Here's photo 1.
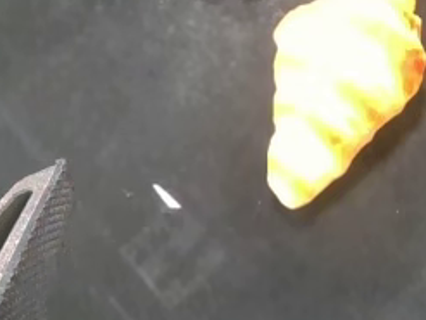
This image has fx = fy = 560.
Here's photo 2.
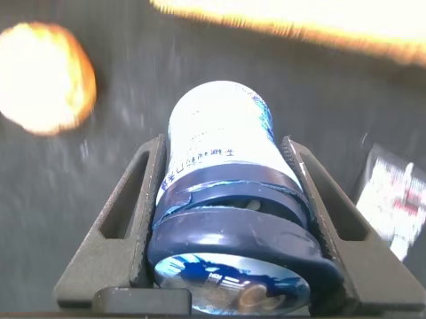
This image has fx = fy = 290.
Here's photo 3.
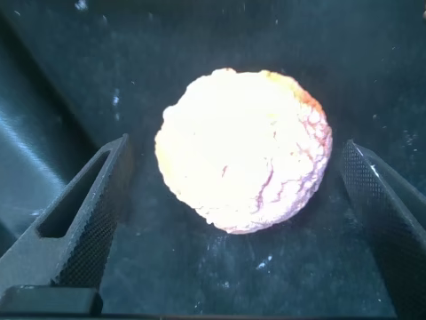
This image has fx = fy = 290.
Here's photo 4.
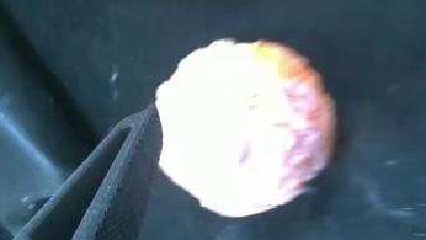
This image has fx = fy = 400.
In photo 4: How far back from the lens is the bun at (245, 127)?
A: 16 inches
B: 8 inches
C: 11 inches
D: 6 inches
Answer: D: 6 inches
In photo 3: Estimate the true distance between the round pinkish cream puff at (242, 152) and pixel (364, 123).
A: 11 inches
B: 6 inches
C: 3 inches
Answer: C: 3 inches
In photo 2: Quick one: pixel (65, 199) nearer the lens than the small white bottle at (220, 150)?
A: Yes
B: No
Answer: B: No
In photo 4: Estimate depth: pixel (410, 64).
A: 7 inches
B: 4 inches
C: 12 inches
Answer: A: 7 inches
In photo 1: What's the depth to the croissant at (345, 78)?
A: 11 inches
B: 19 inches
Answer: A: 11 inches
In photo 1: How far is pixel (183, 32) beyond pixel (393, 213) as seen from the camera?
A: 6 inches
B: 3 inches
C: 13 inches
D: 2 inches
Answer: B: 3 inches
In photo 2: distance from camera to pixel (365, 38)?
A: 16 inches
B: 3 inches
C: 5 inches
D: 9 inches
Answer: D: 9 inches
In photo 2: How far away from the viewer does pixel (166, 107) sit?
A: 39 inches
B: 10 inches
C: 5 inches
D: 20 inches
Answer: B: 10 inches
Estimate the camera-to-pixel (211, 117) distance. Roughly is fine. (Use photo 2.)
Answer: 4 inches
